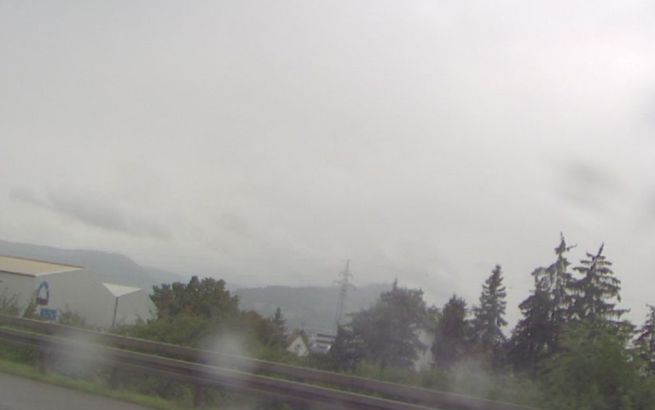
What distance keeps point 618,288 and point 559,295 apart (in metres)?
6.04

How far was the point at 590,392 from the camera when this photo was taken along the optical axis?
14.0m

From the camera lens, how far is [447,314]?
6305cm

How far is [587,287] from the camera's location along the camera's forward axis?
216ft

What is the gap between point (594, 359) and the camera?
14243 mm

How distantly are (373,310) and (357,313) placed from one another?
1.33 m

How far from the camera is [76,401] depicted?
41.0ft

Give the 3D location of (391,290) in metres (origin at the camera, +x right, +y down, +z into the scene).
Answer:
(4.95, 6.22, 63.95)

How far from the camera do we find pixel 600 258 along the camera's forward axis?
65552 mm

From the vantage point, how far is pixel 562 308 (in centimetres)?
6631

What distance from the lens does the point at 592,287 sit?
63750 millimetres

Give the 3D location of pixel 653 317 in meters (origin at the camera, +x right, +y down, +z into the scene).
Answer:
(27.37, 8.78, 67.67)

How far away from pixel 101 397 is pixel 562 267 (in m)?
59.1

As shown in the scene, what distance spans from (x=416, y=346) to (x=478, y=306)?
20.7 ft

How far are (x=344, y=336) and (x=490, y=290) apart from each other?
13229 millimetres

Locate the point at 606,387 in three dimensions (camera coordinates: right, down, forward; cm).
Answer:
(497, 306, 1430)

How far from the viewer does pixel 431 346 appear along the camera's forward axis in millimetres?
74012
